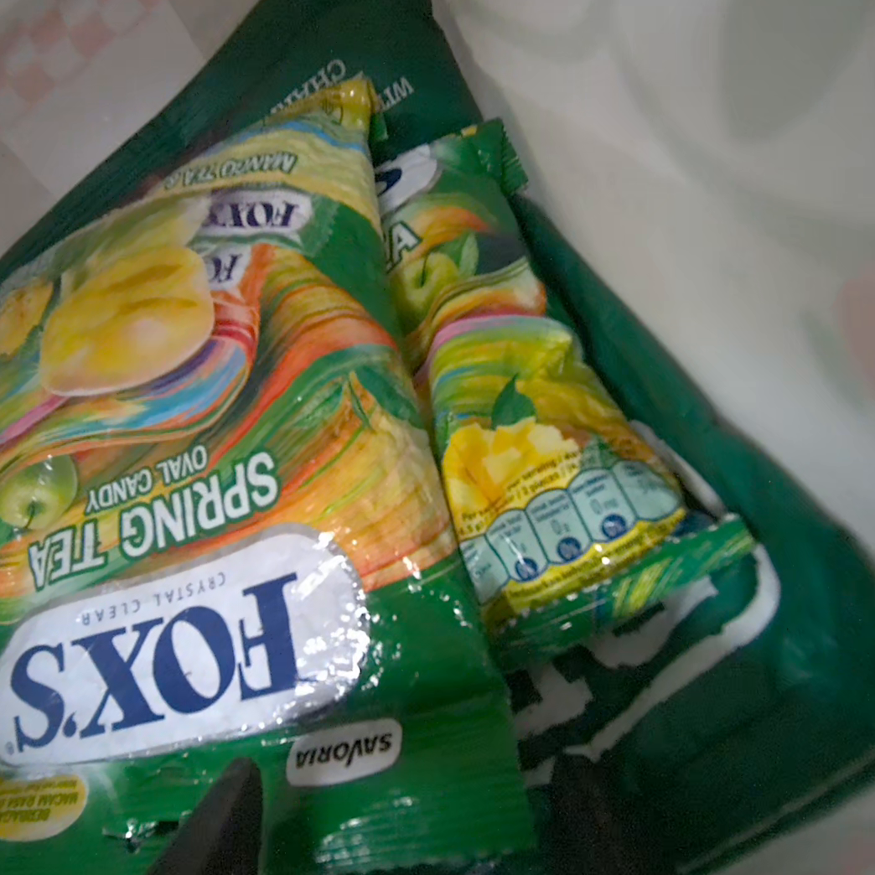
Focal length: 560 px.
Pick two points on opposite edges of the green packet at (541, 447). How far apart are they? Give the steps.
Physical size ≈ 12.2 cm
Opposite edges: (385, 163), (634, 615)
Size in the image = √((634 - 385)² + (615 - 163)²) = 516 px
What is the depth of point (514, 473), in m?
0.116
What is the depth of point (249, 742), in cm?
11.3
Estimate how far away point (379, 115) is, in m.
0.156
